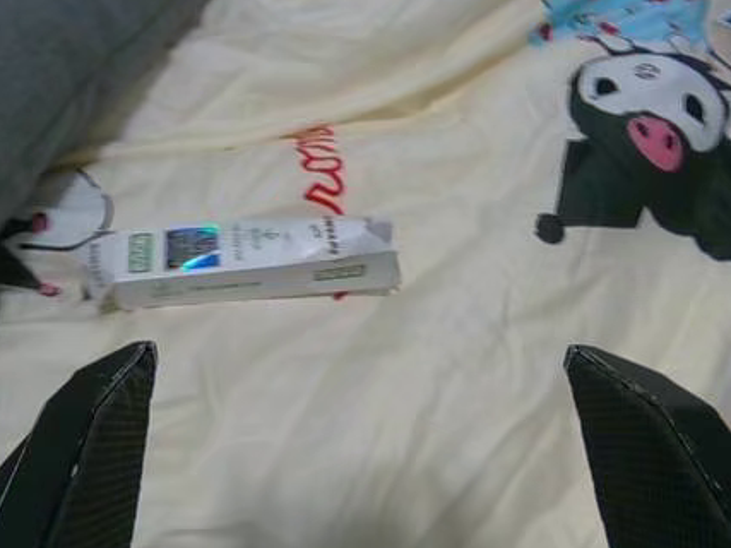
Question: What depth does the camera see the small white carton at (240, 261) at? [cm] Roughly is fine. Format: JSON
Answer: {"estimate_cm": 31}

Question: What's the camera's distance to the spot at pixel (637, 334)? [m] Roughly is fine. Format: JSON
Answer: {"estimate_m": 0.38}

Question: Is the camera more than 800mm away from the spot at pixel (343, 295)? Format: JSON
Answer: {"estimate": false}

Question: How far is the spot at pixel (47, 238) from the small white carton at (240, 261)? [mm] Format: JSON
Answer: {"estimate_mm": 105}

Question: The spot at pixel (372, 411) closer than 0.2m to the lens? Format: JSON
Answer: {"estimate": false}

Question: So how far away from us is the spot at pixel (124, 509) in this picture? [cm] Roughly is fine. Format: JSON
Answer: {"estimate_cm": 9}

